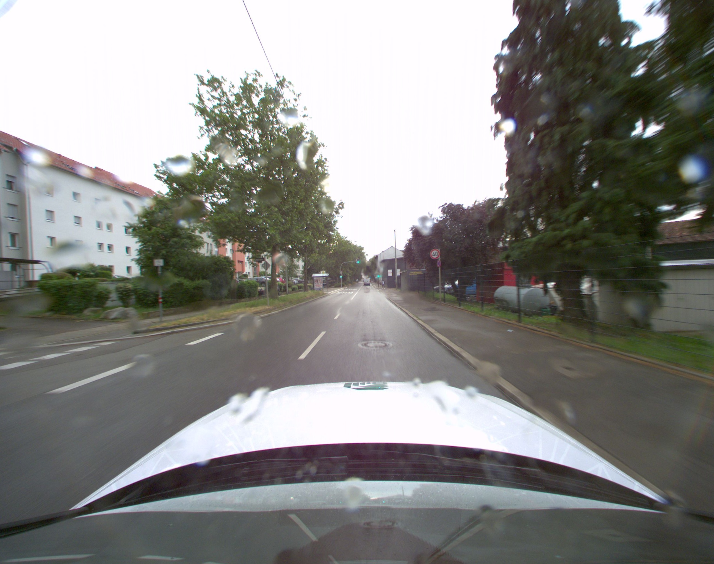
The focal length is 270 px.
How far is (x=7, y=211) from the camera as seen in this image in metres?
24.8

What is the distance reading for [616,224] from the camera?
653 cm

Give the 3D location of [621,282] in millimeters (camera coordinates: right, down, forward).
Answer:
(7467, 69, 7685)

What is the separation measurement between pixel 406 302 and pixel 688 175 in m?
14.1

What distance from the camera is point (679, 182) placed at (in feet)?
13.2

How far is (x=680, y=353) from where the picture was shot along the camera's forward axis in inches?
202

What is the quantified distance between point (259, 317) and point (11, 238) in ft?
106

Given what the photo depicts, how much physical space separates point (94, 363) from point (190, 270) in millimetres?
16013

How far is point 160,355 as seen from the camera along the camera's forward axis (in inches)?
232

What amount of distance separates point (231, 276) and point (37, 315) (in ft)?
40.4

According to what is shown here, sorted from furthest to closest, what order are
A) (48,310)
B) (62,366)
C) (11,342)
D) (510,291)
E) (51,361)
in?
(48,310)
(510,291)
(11,342)
(51,361)
(62,366)

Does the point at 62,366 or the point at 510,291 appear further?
the point at 510,291

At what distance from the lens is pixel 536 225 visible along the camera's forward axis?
26.0 feet

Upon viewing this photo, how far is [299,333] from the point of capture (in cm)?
803

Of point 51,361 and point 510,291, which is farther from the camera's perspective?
point 510,291

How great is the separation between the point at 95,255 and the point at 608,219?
45.8m

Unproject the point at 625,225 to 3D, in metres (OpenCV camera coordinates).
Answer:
(6.50, -1.35, 6.59)

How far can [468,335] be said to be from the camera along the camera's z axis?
21.8 feet

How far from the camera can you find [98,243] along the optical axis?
32.6 metres

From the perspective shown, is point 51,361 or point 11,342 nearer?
point 51,361

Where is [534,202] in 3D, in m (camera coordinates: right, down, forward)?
(5.01, -2.24, 7.74)

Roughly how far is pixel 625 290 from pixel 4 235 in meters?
42.8

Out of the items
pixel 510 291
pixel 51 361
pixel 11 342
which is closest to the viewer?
pixel 51 361
